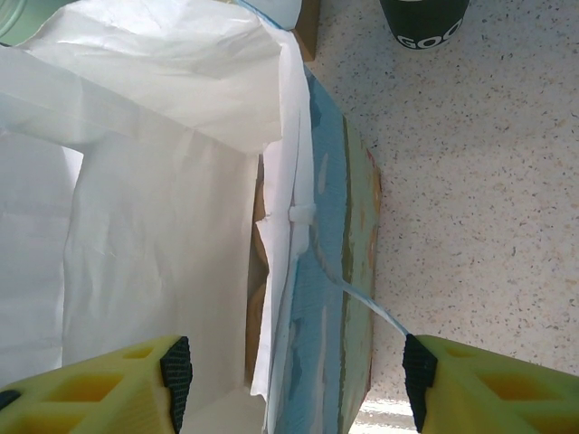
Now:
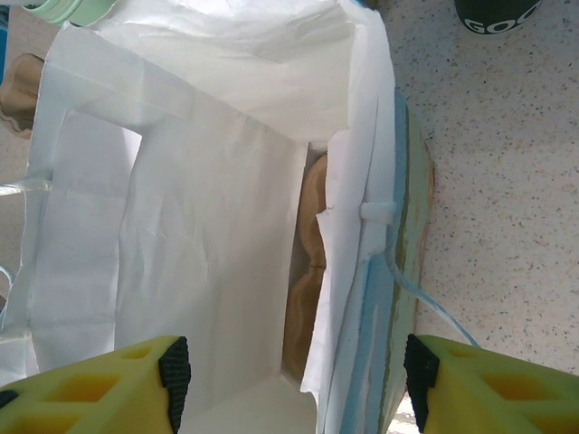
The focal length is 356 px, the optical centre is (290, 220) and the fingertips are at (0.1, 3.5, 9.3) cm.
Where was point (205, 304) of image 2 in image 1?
[161, 320]
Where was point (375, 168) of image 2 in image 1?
[299, 174]
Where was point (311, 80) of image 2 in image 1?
[252, 94]
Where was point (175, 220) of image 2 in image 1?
[124, 237]
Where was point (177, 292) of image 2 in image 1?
[130, 310]
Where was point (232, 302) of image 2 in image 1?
[190, 317]
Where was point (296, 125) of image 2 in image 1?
[245, 138]
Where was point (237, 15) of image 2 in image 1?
[169, 35]
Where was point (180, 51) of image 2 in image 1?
[118, 69]
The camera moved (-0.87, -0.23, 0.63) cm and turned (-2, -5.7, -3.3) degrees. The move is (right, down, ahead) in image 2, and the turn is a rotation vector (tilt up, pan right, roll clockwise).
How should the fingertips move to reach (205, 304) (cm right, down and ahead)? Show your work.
Same point in image 1: (161, 320)
Lens distortion: small
Without the rotation = (161, 320) rotated by (2, 5.7, 3.3) degrees = (196, 298)
Disparity in x = 196 − 205 = -9 px, too small to triangulate
Depth by eye ≈ 24.5 cm
Right of the camera = (x − centre x) × depth / focal length = (205 − 290) × 24.5 / 356 = -5.8 cm
Down from the camera = (y − centre y) × depth / focal length = (304 − 220) × 24.5 / 356 = 5.8 cm
From the fingertips = (right, down, depth) − fingertips = (-5.8, 5.8, 24.5) − (0.1, 3.5, 9.3) = (-5.9, 2.3, 15.2) cm
Would closing now pinch that exact spot? no
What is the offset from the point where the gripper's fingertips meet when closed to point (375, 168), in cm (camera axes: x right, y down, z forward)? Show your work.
Same point in image 1: (299, 174)
Lens distortion: small
Without the rotation = (299, 174) rotated by (2, 5.7, 3.3) degrees = (338, 163)
Disparity in x = 338 − 375 = -37 px
Pixels from centre = 338 − 290 = 48 px
Depth = (focal length × move right − pixels from centre × move ahead) / disparity = (356 × (-0.87) − 48 × 0.63) / (-37) = (-309.72 − 30.24) / (-37) = -339.96 / (-37) = 9.2 cm
Right of the camera = (x − centre x) × depth / focal length = (375 − 290) × 9.2 / 356 = 2.2 cm
Down from the camera = (y − centre y) × depth / focal length = (168 − 220) × 9.2 / 356 = -1.3 cm
From the fingertips = (right, down, depth) − fingertips = (2.2, -1.3, 9.2) − (0.1, 3.5, 9.3) = (2.1, -4.8, -0.1) cm
Would closing now pinch that exact spot? no
